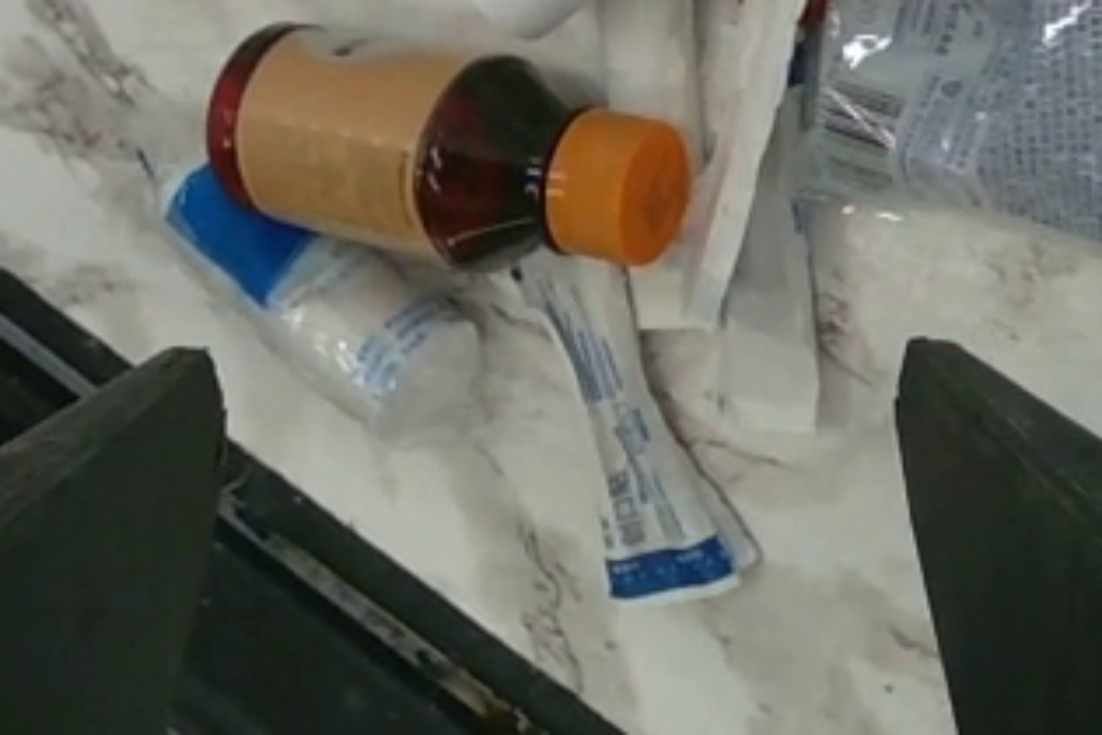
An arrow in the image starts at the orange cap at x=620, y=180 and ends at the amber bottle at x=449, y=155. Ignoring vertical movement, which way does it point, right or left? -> left
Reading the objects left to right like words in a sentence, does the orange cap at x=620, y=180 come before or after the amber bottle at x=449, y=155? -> after
